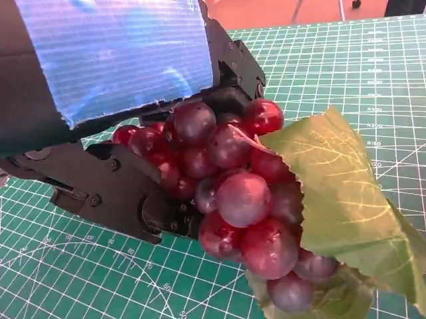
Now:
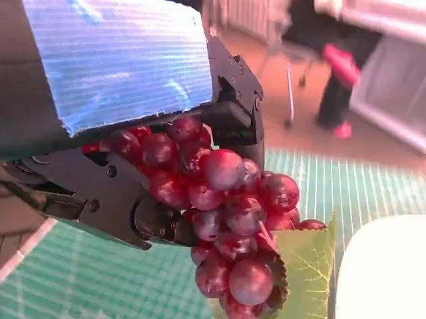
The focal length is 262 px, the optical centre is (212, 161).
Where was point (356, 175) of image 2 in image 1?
out of view
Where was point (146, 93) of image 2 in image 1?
moved
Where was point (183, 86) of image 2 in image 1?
moved
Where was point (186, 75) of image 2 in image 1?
moved
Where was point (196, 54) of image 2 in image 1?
moved
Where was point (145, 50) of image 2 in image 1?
moved
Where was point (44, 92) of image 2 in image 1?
on the gripper
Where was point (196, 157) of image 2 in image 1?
moved
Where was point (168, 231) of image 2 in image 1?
on the gripper
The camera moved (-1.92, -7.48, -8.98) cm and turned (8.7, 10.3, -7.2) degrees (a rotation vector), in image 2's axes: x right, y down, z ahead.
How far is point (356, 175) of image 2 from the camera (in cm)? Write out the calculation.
Same point in image 1: out of view, so can't triangulate
Estimated depth ≈ 35.3 cm
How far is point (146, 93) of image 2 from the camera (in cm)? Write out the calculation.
Same point in image 1: it moved, so can't triangulate
Estimated depth ≈ 6.2 cm
